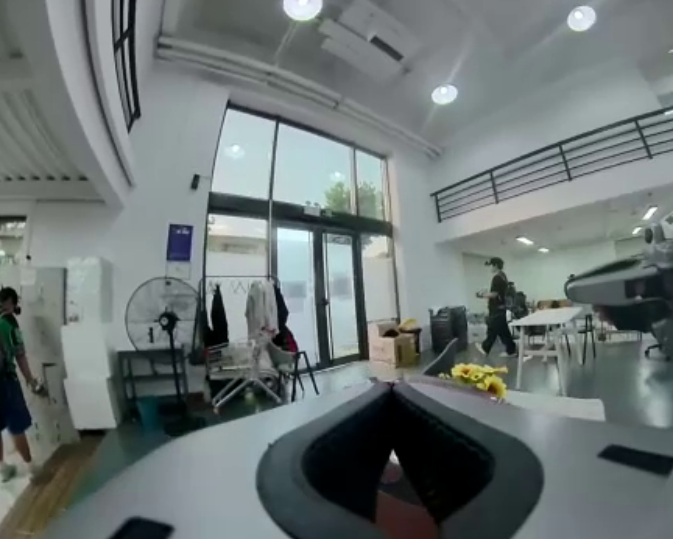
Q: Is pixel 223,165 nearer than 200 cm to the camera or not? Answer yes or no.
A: no
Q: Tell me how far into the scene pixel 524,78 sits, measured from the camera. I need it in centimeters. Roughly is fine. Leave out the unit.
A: 302
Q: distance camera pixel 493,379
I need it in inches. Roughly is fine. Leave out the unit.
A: 21
